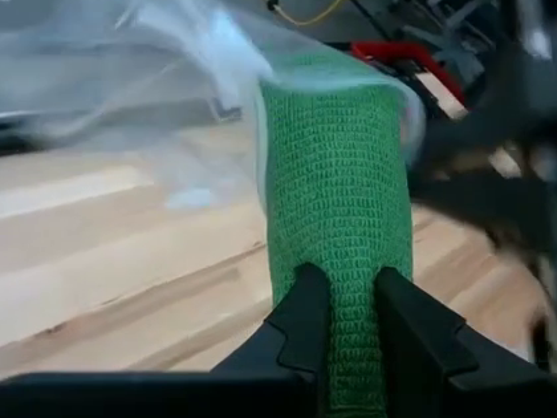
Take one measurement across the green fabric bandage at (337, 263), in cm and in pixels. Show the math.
Real size ~ 3.6 cm
Opposite edges: (270, 266), (411, 261)
Size in pixels = sqrt((411 - 270)**2 + (266 - 261)**2) = 141 px
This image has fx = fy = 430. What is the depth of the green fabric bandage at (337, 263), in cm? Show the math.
Depth = focal length * real size / size in pixels = 430 * 3.6 / 141 = 11.0 cm
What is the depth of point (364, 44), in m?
2.219
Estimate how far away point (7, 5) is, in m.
1.516
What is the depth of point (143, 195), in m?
0.352
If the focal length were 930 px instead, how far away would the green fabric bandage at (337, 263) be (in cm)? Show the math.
Depth = focal length * real size / size in pixels = 930 * 3.6 / 141 = 23.7 cm
